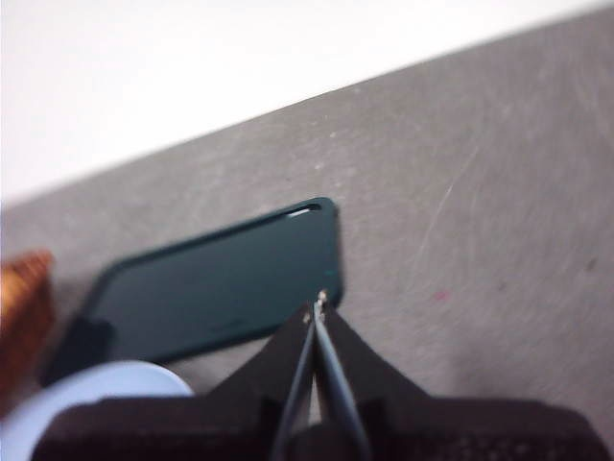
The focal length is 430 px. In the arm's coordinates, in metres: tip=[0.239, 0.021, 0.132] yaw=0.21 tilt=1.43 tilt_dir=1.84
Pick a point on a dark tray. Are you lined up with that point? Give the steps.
Dark tray: at (212, 289)
Spot straight below the gripper: below the image
Error right in the image ≈ -0.133 m
Error up in the image ≈ 0.204 m
Image right, in the arm's axes = (cos(yaw), sin(yaw)) = (cos(0.21), sin(0.21)) = (0.978, 0.208)
Image up, in the arm's axes = (-sin(yaw), cos(yaw)) = (-0.208, 0.978)
Move = error right × image right + error up × image up = -0.133 × (0.978, 0.208) + 0.204 × (-0.208, 0.978) = (-0.173, 0.172) m
Goal = tip + move = (0.239, 0.021) + (-0.173, 0.172) = (0.066, 0.193) m
Length of the move = √((-0.173)² + 0.172²) = 0.244 m
Lined up (within 0.02 m)? 0.244 ≥ 0.02, so no
